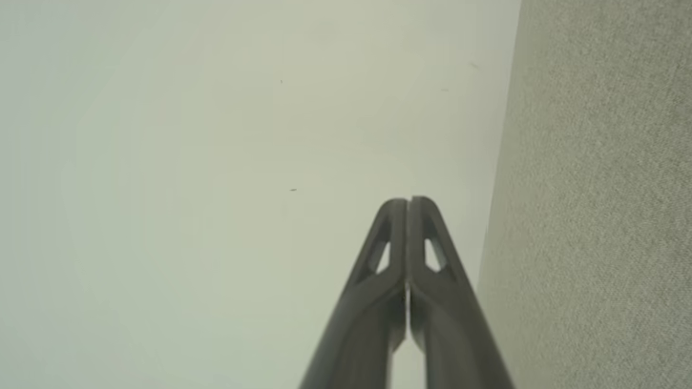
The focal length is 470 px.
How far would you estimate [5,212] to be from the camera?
587 millimetres

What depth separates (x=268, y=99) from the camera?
535mm

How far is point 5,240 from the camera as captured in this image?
1.962ft

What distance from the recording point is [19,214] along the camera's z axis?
586 mm
